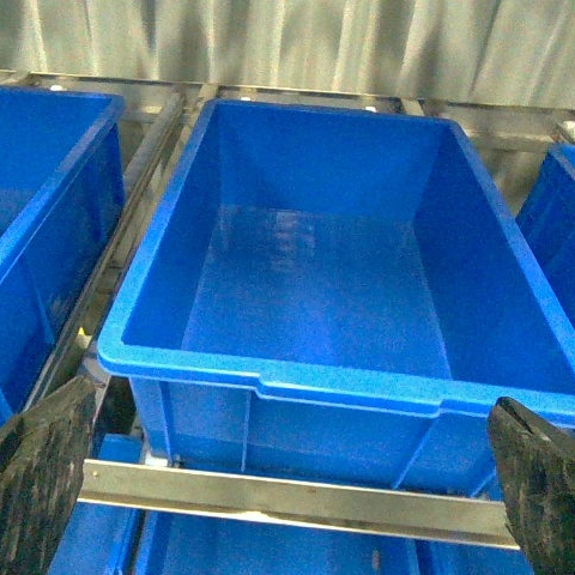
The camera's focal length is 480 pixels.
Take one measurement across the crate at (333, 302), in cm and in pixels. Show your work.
Real size ~ 35.4 cm
Opposite edges: (127, 275), (564, 317)
Apparent size = sqrt((564 - 127)**2 + (317 - 275)**2) = 439 px
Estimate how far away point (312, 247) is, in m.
0.722
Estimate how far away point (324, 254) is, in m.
0.709
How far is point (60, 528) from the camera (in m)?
0.088
